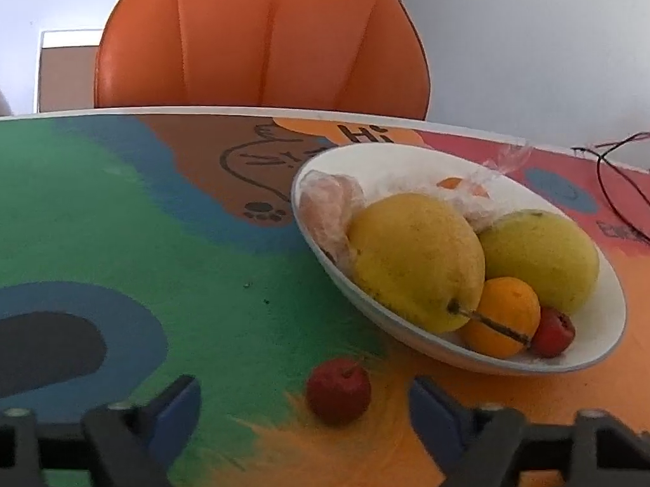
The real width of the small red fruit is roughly 0.03 m.
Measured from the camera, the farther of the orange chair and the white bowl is the orange chair.
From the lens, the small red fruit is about 0.18 m away.
